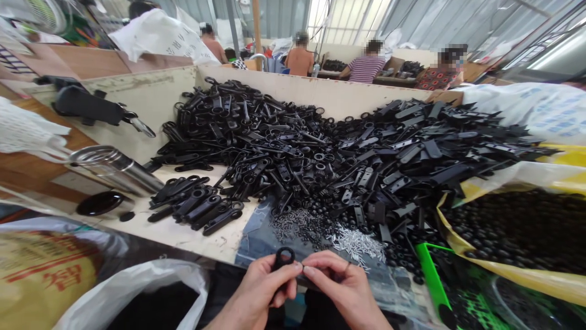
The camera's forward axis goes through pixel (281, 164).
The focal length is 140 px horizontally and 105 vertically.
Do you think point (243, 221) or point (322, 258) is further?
point (243, 221)

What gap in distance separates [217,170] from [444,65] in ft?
8.084

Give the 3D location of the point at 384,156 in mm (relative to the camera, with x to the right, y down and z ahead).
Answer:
(282, -28, 397)

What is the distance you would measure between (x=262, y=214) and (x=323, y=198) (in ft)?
0.562

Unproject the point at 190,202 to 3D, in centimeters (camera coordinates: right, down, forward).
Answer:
(-21.7, 12.1, 34.4)

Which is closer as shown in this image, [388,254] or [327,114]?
[388,254]

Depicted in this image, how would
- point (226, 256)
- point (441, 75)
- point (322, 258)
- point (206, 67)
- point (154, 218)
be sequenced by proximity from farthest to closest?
point (441, 75) > point (206, 67) > point (154, 218) > point (226, 256) > point (322, 258)

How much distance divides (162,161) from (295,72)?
215.3cm

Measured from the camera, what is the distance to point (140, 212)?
35.4 centimetres

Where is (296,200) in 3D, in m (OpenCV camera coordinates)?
(0.038, 0.124, 0.378)

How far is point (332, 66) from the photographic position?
6.922ft

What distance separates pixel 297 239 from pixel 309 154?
0.958ft

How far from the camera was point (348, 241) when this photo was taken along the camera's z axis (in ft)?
1.062

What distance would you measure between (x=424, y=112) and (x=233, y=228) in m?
0.629

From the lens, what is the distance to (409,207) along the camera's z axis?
0.352 m

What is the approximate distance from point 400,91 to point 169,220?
761 mm

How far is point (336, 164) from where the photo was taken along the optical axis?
1.325 ft

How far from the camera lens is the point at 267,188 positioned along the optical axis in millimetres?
415

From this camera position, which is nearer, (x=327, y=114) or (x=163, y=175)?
(x=163, y=175)

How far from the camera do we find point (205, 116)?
454 millimetres

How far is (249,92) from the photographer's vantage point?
0.484 metres

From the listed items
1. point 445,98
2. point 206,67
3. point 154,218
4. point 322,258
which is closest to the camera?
point 322,258

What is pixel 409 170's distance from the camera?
0.371m
